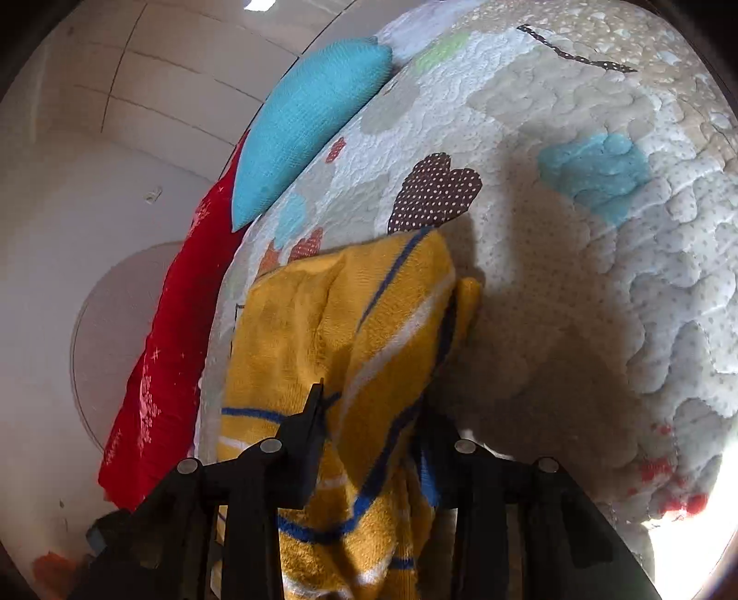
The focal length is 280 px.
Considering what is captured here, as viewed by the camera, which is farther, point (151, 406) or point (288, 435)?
point (151, 406)

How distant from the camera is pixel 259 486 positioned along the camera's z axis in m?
0.060

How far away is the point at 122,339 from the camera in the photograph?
110.5cm

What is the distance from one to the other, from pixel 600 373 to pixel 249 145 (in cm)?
55.3

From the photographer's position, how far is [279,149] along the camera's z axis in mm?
379

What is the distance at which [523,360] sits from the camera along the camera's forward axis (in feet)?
0.303

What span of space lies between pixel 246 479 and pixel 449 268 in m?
0.099

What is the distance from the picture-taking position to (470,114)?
149 millimetres

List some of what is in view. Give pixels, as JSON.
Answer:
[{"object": "garment", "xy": [323, 323]}]

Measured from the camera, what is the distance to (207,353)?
57.5 cm

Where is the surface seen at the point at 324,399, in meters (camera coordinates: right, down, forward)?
(-0.016, 0.033, 0.109)

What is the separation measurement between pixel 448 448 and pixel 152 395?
2.290ft

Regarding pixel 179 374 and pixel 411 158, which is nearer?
pixel 411 158

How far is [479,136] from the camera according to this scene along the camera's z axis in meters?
0.140

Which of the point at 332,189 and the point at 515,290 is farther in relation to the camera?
the point at 332,189

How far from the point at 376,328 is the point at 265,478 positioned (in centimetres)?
6.1

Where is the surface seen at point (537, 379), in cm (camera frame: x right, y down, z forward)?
(6.1, 2.2, 8.6)

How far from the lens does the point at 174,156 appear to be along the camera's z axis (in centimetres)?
163.4
